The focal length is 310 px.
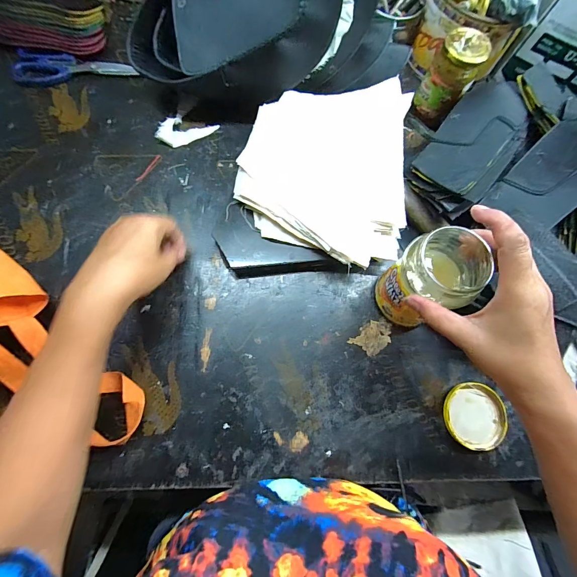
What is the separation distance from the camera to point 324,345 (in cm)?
38.5

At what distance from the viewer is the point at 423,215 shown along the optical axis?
0.410 metres

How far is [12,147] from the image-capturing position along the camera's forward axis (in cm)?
43.4

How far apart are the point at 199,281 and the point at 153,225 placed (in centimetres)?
10.0

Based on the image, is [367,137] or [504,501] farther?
[504,501]

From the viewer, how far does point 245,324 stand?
0.386m

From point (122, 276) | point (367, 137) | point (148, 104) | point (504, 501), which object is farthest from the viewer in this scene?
point (504, 501)

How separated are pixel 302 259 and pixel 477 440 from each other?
0.293 metres

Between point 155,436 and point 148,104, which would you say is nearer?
point 155,436

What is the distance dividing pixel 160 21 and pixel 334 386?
0.510 m

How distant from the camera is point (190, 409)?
35.4 centimetres

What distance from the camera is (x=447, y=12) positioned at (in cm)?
43.0

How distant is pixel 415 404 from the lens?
0.371 metres

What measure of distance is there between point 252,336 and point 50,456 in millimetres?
211

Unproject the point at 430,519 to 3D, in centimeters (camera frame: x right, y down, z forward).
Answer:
(24.4, 39.7, 53.6)

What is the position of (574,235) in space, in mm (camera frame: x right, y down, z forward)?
(343, -63, 375)

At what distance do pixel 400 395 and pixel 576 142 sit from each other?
1.152 feet

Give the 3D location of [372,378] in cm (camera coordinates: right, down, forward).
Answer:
(10.2, 10.8, 37.7)

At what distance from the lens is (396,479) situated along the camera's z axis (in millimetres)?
343

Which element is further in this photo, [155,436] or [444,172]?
[444,172]

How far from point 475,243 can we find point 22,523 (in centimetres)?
43.2

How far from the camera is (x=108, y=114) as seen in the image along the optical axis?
0.460 metres

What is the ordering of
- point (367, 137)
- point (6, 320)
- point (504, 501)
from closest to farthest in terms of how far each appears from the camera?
point (6, 320)
point (367, 137)
point (504, 501)
